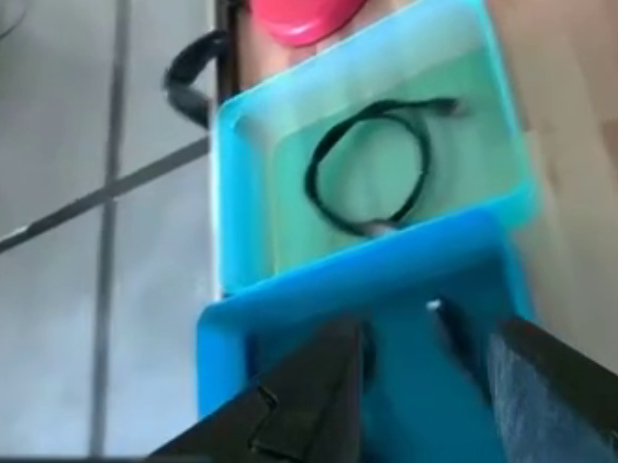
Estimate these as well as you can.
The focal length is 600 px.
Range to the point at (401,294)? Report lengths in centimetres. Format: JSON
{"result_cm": 46.0}
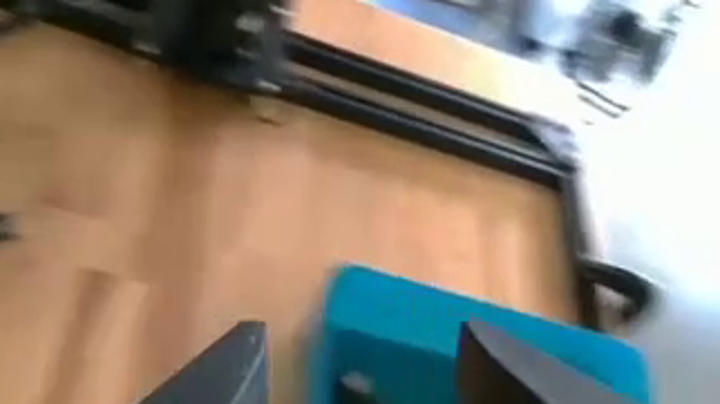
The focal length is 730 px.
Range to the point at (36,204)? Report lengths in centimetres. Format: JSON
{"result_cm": 50.6}
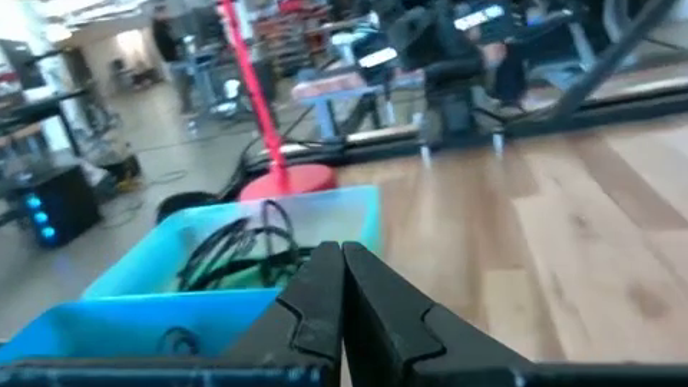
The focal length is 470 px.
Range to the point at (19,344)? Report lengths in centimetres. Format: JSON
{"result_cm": 35.6}
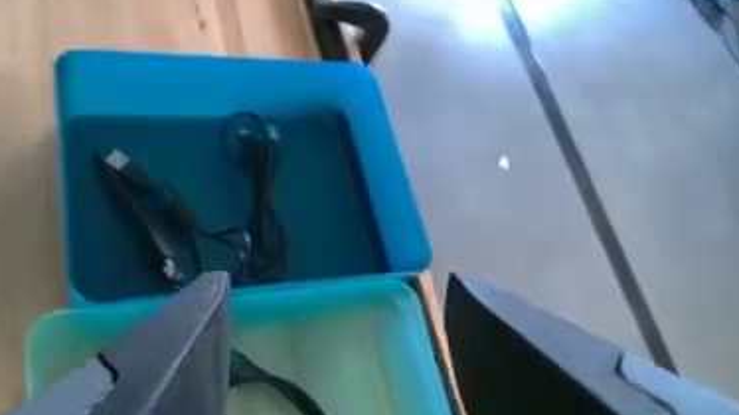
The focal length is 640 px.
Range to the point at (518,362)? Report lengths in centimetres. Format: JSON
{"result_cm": 8.3}
